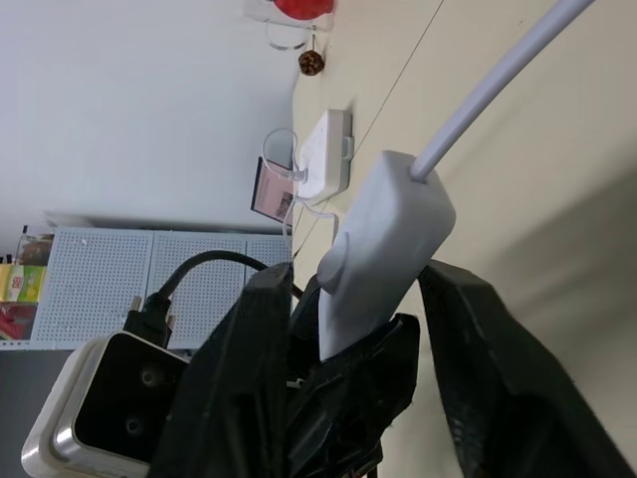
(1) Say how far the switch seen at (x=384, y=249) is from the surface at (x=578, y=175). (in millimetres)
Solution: About 103 mm, straight-line.
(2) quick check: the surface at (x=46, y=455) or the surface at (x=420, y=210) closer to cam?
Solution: It looks like the surface at (x=420, y=210) is nearer.
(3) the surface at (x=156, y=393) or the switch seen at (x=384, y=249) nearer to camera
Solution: Should be the switch seen at (x=384, y=249).
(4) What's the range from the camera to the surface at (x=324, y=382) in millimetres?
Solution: Somewhere near 95 mm.
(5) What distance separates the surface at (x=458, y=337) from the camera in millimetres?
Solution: The surface at (x=458, y=337) sits about 71 mm away.
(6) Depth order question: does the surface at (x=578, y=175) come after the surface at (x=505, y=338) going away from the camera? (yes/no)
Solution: Yes.
